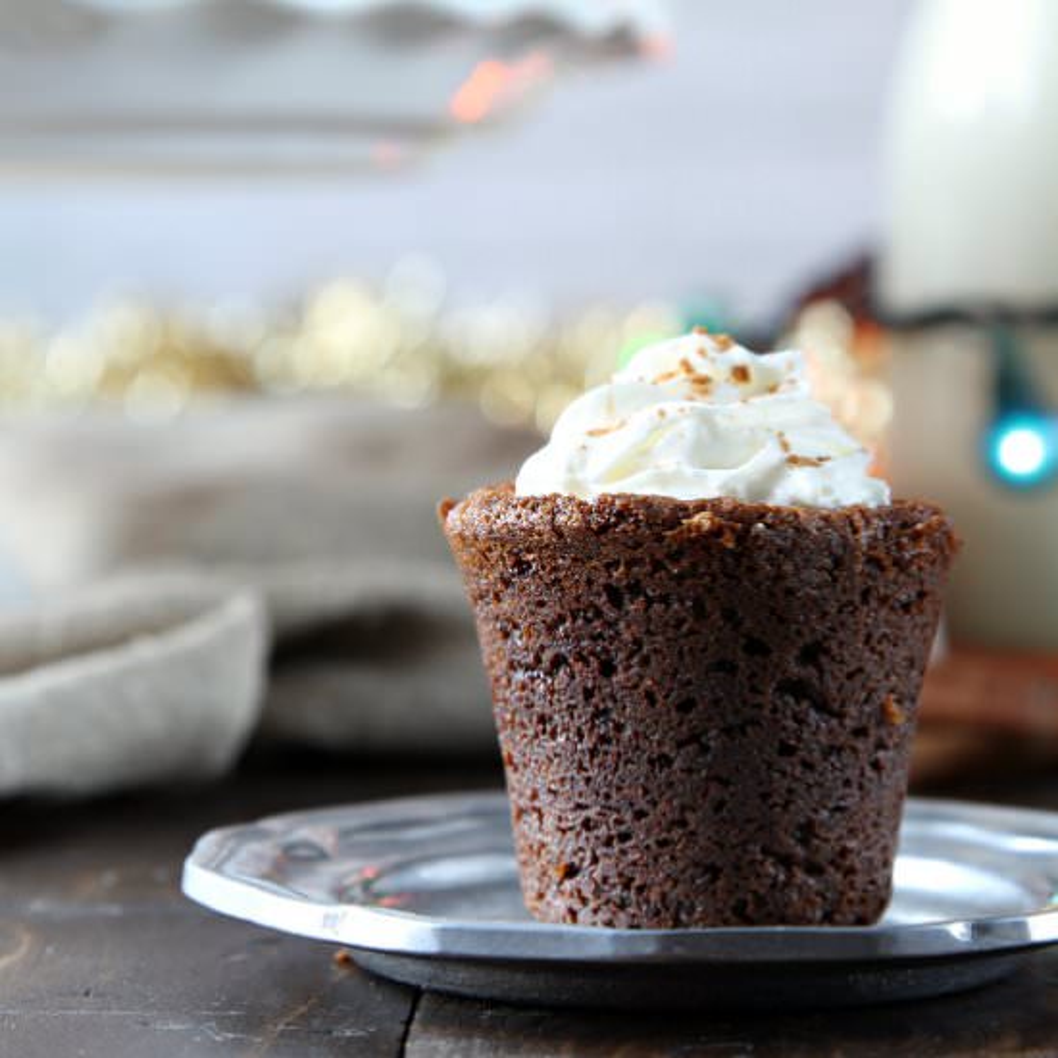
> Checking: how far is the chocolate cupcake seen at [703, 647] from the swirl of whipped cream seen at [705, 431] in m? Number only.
0.026
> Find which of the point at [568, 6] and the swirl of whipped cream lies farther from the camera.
point at [568, 6]
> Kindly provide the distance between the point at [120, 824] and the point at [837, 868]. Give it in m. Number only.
0.129
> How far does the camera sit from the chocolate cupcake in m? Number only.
0.310
